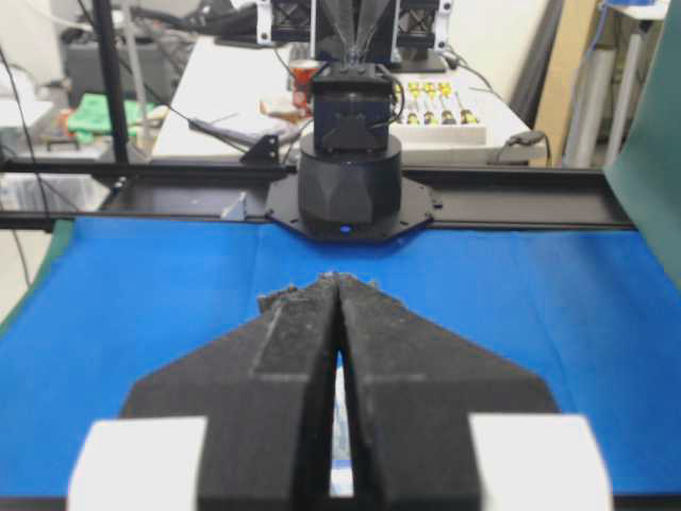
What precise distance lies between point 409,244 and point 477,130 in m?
0.40

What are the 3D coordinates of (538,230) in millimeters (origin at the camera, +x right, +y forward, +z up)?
(230, 785, 40)

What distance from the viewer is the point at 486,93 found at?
4.282ft

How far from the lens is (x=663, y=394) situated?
0.54m

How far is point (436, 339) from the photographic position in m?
0.11

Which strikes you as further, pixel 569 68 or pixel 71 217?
pixel 569 68

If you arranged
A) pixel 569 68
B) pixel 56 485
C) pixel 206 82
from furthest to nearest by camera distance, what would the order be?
pixel 569 68, pixel 206 82, pixel 56 485

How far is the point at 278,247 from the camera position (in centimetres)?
71.5

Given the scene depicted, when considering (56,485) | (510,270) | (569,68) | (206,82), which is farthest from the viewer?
(569,68)

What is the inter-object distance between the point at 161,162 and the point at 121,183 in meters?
0.06

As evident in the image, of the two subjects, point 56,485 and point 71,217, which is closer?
point 56,485

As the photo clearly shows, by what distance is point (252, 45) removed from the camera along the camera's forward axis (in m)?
1.52

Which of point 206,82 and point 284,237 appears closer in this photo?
point 284,237

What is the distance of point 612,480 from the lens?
7.7 centimetres

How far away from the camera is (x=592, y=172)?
2.984 feet

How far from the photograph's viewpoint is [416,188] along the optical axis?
83.7 centimetres

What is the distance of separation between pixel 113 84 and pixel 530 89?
1784mm

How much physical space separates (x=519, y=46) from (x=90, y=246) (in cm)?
196.8

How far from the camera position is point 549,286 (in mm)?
680

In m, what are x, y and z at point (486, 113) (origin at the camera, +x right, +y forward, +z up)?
(0.260, 1.198, 0.264)

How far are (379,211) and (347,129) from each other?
95mm

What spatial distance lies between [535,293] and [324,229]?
0.23 metres

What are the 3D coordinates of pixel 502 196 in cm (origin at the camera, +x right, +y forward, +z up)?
(20.7, 86.2, 8.6)
